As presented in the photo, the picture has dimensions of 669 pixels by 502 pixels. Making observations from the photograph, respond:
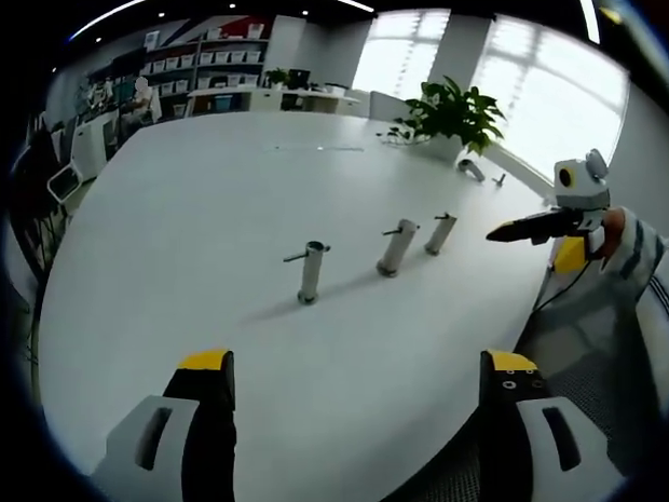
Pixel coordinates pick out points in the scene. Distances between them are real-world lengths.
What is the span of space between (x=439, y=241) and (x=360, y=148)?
453 mm

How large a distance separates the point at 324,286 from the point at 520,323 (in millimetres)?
274

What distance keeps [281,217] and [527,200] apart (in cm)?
120.3

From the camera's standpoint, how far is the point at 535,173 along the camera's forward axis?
149.5 cm

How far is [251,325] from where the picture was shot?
0.578 ft

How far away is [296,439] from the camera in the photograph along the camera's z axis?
11.5 centimetres

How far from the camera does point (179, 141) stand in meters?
0.472

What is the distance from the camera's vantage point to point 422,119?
2.507 feet

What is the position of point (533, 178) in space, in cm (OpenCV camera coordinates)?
(195.5, -74.2, 153.1)

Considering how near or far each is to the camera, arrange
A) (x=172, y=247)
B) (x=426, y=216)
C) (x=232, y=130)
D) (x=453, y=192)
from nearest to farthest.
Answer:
(x=172, y=247)
(x=426, y=216)
(x=453, y=192)
(x=232, y=130)

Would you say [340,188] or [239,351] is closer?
[239,351]

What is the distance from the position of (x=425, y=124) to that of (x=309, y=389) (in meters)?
0.937

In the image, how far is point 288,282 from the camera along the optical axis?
0.219 m

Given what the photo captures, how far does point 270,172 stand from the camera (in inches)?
15.38

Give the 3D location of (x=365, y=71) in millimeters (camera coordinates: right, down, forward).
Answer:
(477, -3261, 3173)

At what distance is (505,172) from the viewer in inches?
52.40

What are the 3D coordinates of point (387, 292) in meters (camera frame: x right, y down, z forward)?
(0.056, 0.043, 0.233)

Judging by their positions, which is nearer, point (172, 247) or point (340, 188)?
point (172, 247)

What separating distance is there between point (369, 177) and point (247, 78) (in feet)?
16.824

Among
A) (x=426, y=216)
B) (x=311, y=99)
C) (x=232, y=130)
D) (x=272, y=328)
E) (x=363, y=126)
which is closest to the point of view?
(x=272, y=328)

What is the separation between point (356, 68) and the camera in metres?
3.306

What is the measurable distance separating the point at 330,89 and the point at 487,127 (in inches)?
135.10

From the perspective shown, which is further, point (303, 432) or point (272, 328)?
point (272, 328)
